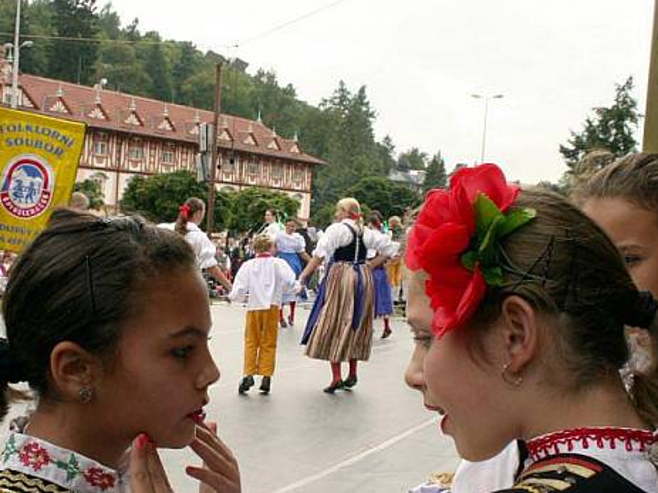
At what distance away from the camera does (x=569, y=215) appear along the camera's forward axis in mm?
1228

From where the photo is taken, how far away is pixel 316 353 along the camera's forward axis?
8.38 metres

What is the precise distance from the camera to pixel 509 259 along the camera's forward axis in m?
1.19

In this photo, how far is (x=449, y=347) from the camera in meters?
1.22

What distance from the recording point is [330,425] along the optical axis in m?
6.79

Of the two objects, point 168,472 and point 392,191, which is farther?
point 392,191

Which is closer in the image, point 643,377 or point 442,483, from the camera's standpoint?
point 643,377

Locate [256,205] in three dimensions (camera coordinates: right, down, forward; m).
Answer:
(-3.85, -2.19, 43.38)

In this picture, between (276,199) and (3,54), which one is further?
(3,54)

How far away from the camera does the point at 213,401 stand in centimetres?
747

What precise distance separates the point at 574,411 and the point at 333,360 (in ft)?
23.6

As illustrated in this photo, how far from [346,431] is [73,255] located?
523cm

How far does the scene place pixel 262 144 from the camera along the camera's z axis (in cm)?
6995

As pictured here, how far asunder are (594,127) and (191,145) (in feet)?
117

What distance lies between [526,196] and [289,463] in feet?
15.2

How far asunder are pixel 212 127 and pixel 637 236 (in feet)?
77.4

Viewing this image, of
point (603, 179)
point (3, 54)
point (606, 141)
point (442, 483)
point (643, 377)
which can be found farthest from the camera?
point (3, 54)

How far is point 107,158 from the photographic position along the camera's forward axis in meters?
57.2

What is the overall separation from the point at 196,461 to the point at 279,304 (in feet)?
10.6

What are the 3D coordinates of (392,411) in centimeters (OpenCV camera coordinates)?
(59, 151, 750)

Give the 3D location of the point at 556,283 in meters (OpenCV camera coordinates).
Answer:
(0.32, 0.05, 1.17)

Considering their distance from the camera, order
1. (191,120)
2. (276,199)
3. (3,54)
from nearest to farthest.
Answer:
(276,199), (3,54), (191,120)

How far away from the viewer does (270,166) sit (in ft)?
231
